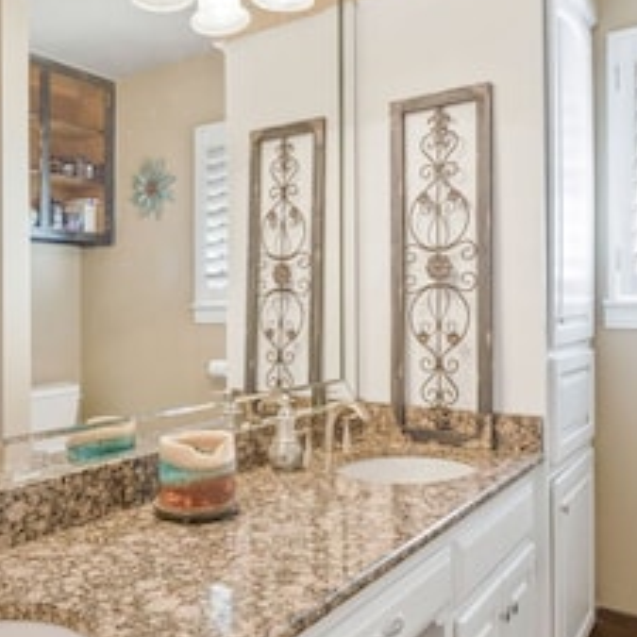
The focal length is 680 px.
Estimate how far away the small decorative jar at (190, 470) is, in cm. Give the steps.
Endpoints: (196, 430), (196, 522)
Real span ≈ 17.5 cm
Span in pixels = 522 − 430 = 92 px
Distance from the camera = focal length × real span / span in pixels = 680 × 17.5 / 92 = 129.3 cm
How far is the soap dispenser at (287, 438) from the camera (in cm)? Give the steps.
Endpoints: (288, 396), (278, 470)
Real span ≈ 19.2 cm
Span in pixels = √((288 − 278)² + (470 − 396)²) = 75 px
Distance from the camera = focal length × real span / span in pixels = 680 × 19.2 / 75 = 174.1 cm
